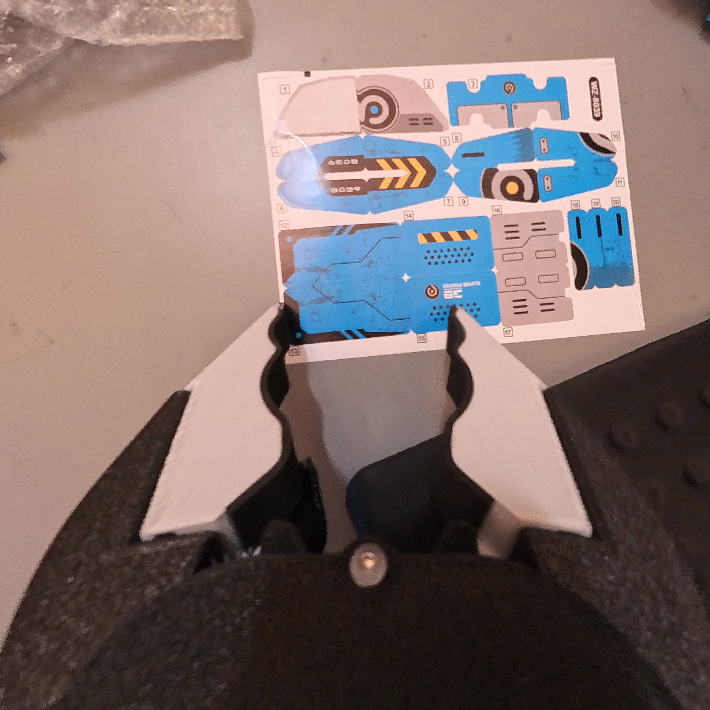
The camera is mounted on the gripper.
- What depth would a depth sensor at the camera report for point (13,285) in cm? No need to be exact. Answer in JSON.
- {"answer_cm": 15}
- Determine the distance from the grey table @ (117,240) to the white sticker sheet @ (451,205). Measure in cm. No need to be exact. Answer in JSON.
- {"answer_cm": 15}
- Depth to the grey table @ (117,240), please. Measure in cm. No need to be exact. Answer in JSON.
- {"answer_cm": 15}
